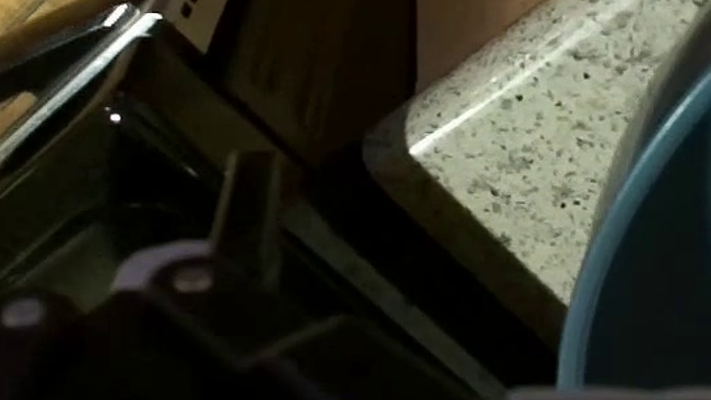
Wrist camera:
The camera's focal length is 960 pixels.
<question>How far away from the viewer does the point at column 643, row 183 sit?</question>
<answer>20.6 cm</answer>
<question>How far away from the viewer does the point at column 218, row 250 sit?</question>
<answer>12.8 cm</answer>
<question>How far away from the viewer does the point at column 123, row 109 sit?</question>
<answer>28.9 cm</answer>
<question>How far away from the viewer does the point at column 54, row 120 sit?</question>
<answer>31.3 cm</answer>
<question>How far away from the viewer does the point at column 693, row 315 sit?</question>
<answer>33.1 cm</answer>
